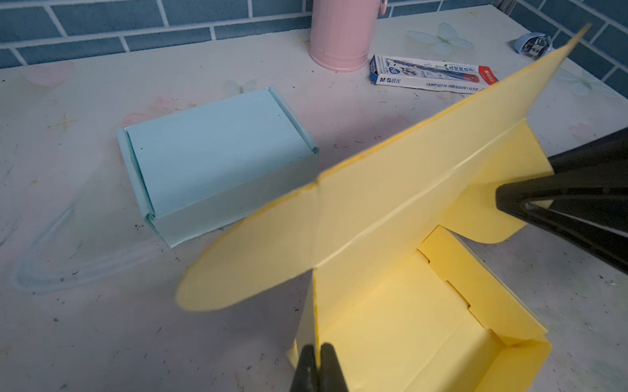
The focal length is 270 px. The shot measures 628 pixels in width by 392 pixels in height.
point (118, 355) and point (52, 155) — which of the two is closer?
point (118, 355)

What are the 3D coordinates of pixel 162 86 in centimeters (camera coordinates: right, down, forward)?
(-19.6, -13.0, 35.1)

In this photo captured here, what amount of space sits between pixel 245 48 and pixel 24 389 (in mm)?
415

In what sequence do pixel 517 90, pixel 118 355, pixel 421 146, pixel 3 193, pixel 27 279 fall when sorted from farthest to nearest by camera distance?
pixel 3 193 > pixel 27 279 > pixel 118 355 > pixel 517 90 > pixel 421 146

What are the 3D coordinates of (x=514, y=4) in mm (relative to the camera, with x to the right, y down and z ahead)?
(462, -413, 629)

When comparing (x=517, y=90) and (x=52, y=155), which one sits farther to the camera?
(x=52, y=155)

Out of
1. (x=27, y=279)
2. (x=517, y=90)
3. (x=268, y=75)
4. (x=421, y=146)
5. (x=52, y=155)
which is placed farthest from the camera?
(x=268, y=75)

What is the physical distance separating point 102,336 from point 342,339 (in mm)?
179

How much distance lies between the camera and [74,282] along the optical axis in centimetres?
21.7

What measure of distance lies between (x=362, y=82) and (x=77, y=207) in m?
0.362

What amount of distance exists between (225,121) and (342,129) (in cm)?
14.2

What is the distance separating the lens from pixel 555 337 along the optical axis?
0.750ft

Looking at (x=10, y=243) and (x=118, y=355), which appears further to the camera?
(x=10, y=243)

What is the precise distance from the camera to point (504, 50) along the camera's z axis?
496 mm

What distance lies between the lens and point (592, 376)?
0.215 m

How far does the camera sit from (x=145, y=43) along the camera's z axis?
413 mm

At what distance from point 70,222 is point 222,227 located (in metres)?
0.134

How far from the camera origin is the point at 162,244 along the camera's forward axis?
0.239 m

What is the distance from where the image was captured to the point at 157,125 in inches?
10.11

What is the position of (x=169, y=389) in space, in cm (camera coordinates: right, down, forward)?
(-10.0, 12.5, 18.5)

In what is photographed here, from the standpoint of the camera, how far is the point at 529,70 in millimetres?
110

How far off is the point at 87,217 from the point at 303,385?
0.885 ft

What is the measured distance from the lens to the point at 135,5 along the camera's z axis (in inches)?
14.82
